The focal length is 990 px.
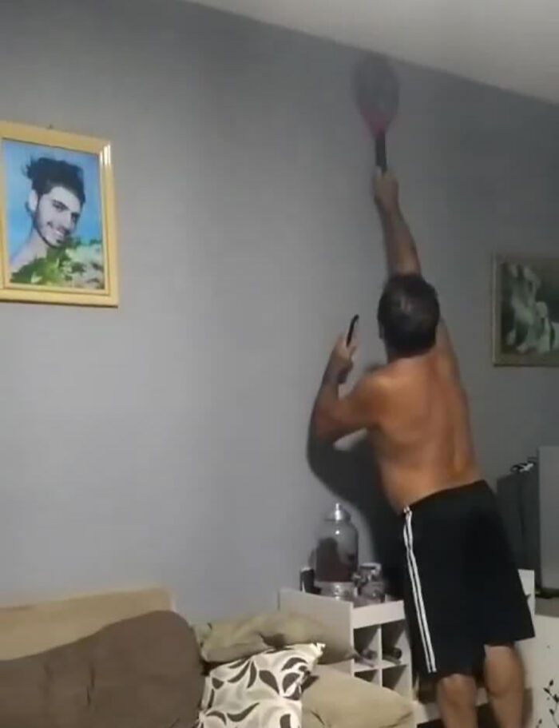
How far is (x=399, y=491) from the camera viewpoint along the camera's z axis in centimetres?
288

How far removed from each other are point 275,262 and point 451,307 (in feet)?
2.66

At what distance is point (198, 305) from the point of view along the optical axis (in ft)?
9.20

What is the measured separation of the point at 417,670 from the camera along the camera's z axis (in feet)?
9.60

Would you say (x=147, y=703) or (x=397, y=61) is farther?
(x=397, y=61)

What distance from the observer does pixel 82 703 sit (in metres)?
2.18

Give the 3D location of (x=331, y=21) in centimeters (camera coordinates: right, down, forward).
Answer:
(16, -105, 302)

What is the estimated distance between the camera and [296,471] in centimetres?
302

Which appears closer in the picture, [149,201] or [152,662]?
[152,662]

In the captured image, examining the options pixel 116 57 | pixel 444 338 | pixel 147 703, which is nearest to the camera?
pixel 147 703

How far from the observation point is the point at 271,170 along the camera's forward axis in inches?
118

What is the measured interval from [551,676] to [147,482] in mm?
1441

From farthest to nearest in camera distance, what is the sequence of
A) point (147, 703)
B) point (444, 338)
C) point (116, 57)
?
point (444, 338) → point (116, 57) → point (147, 703)

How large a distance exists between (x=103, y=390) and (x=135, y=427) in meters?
0.14

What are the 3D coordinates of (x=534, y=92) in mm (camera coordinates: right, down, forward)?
(972, -1034, 3762)

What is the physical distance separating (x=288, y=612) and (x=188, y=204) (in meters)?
1.21

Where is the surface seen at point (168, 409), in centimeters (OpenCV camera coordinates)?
(-31, 13, 273)

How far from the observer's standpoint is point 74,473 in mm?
2545

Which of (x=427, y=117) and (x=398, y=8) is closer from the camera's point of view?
(x=398, y=8)

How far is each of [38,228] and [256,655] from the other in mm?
1194

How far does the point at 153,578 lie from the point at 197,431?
16.6 inches

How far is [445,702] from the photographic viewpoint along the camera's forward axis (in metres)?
2.79

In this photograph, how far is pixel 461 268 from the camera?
354cm
